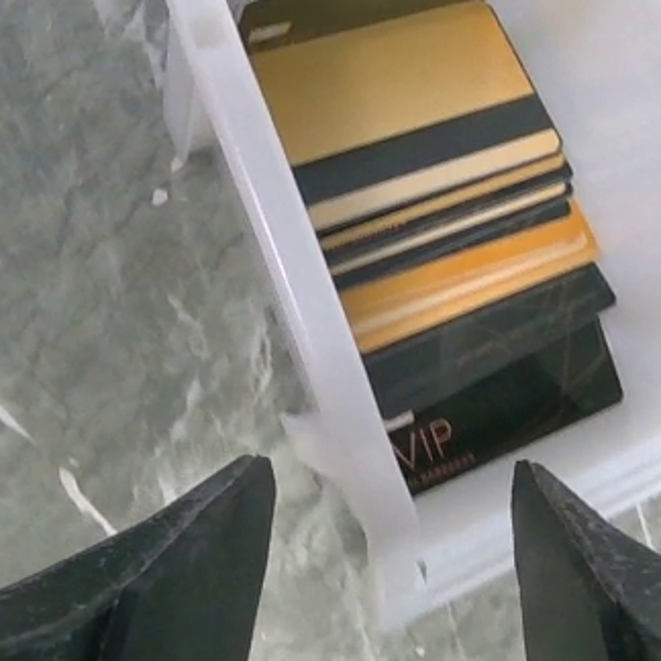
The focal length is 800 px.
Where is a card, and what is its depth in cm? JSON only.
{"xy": [562, 384], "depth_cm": 25.1}
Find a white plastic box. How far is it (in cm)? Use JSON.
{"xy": [602, 17], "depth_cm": 20.6}
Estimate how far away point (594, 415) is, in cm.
25.7
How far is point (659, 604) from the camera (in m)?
0.08
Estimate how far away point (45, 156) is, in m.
0.21
